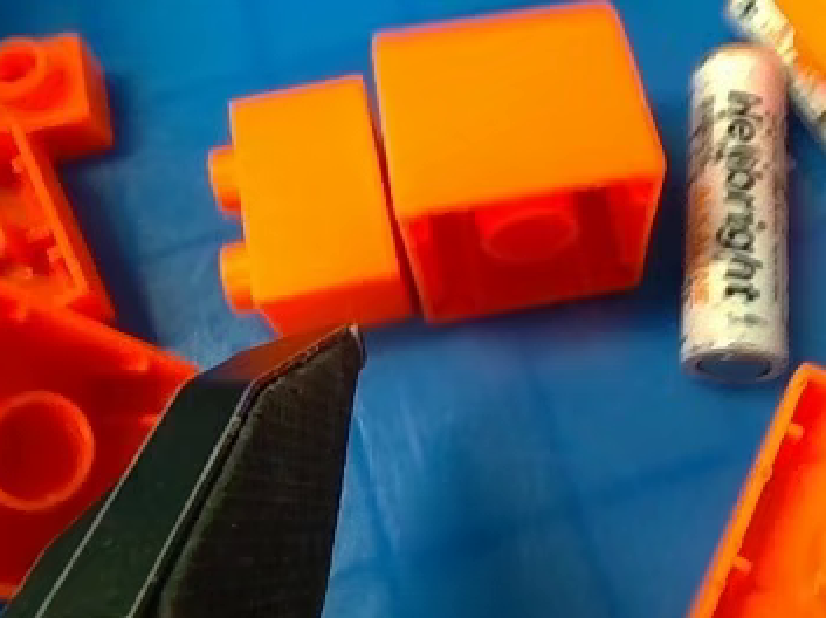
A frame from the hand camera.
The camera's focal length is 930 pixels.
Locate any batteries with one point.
(738, 211)
